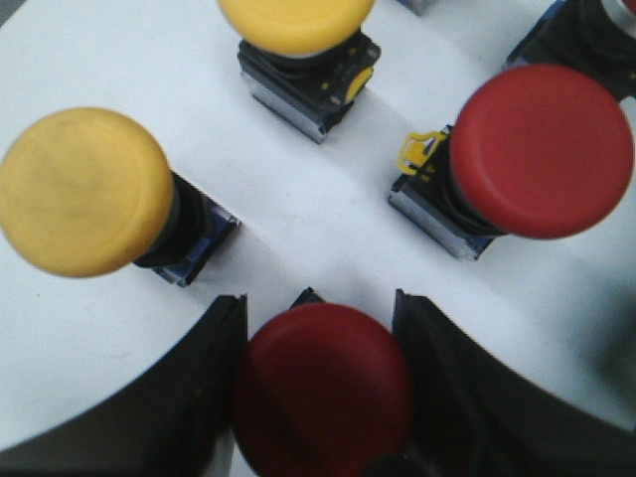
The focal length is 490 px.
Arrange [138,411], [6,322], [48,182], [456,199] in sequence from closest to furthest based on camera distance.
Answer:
[138,411] < [48,182] < [456,199] < [6,322]

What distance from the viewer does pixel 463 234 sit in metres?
0.145

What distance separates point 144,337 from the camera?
0.173 meters

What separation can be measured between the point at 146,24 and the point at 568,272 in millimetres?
182

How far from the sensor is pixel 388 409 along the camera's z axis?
97mm

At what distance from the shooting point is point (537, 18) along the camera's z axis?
18.6 cm

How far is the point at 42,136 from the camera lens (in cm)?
10.6

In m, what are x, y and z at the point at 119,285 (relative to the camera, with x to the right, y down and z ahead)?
(-0.071, 0.025, 0.176)

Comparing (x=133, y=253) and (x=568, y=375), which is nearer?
(x=133, y=253)

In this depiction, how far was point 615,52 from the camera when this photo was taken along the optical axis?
0.133m

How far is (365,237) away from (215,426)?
10.0cm

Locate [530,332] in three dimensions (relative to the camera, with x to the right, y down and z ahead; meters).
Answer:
(0.074, 0.040, 0.171)

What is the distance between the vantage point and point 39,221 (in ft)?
0.341

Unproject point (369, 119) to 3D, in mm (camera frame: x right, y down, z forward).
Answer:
(19, -36, 183)

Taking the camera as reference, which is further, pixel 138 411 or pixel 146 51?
pixel 146 51

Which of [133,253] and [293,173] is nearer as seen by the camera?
[133,253]

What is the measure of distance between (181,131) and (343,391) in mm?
123

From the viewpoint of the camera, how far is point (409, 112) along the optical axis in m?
0.183

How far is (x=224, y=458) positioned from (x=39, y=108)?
152 mm

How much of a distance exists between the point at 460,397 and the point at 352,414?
26 mm

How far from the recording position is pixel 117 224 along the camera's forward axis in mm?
104

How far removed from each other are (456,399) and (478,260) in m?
0.102

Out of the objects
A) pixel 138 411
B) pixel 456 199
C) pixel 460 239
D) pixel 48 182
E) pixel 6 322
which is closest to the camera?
pixel 138 411
